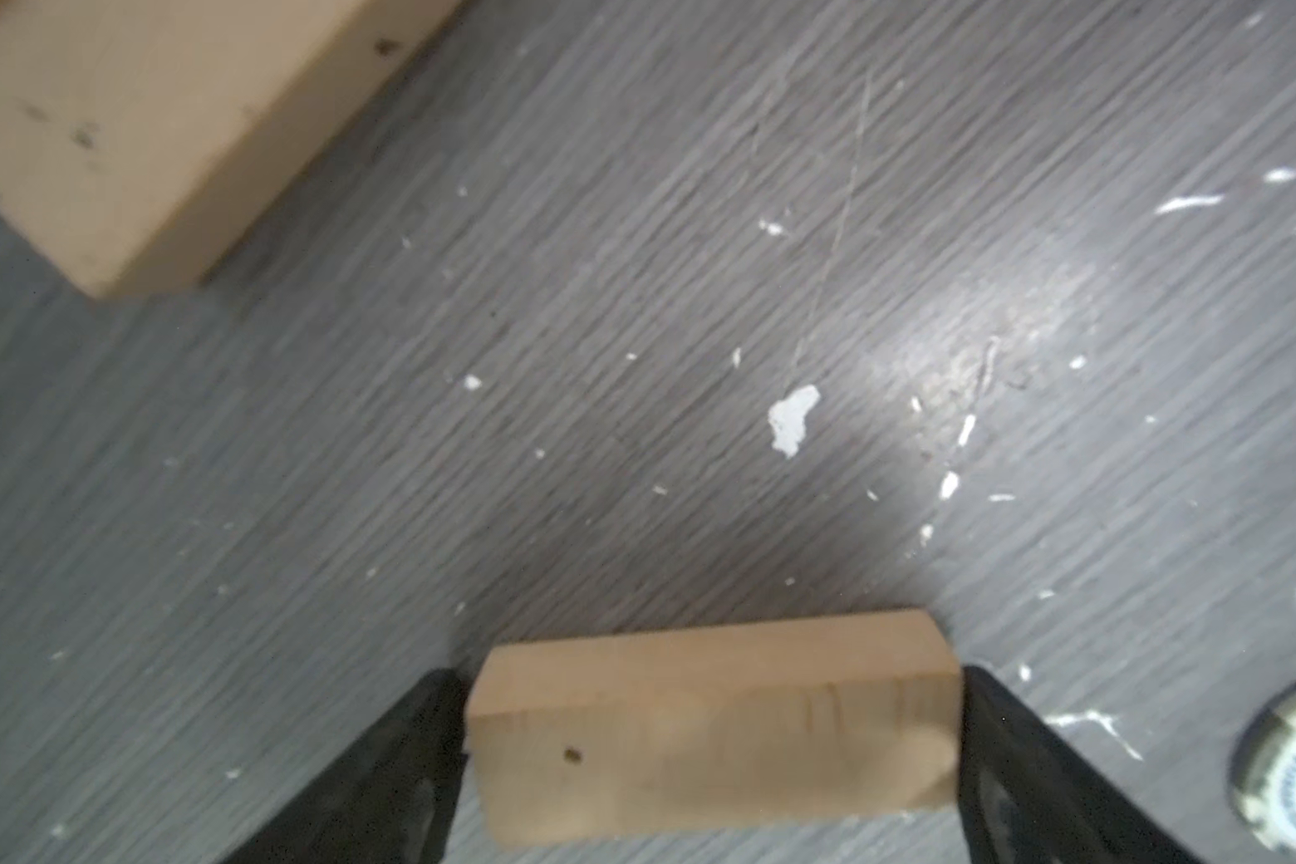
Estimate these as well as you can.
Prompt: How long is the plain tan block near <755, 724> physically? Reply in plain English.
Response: About 7.2 centimetres, I think.

